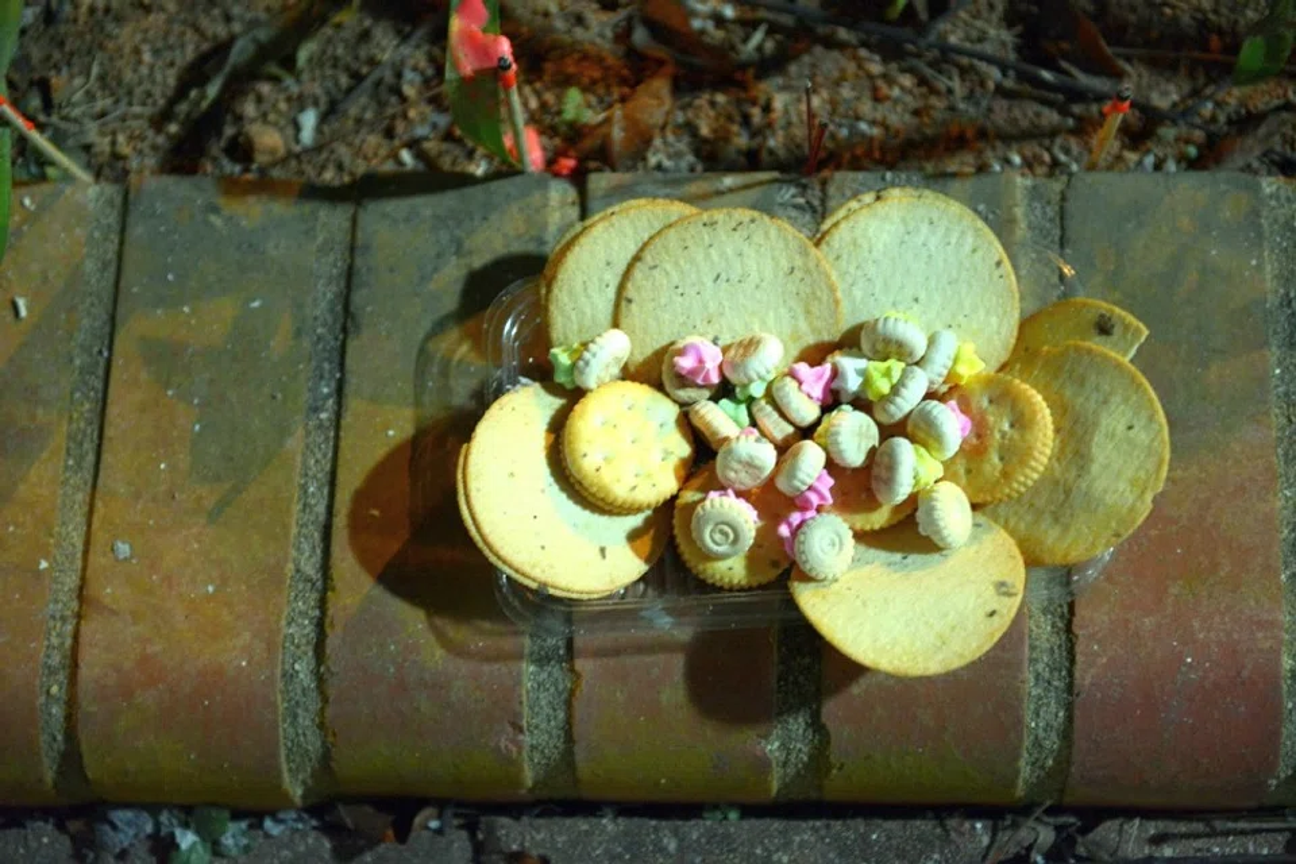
1. Between the plastic clamshell packaging and the dry leaf at pixel column 639, row 120, which is at greater depth? Reply in plain English.
The dry leaf, it's more distant.
2. Measure longest side of the round cracker at pixel column 918, row 598. Reply in plain English.
It measures roughly 6.8 cm.
3. What is the longest dimension of the weathered brick at pixel column 1204, row 515? Reply in plain English.
I make the weathered brick at pixel column 1204, row 515 about 20.9 cm.
4. Depth reading at the weathered brick at pixel column 1204, row 515? Reply in plain English.
About 61.8 cm from the camera.
5. I'm curious how long the plastic clamshell packaging is. Reply in plain English.
20.5 cm.
6. need distance the round cracker at pixel column 918, row 598 to the weathered brick at pixel column 1204, row 515
Reply in plain English.
Roughly 11.1 cm in a straight line.
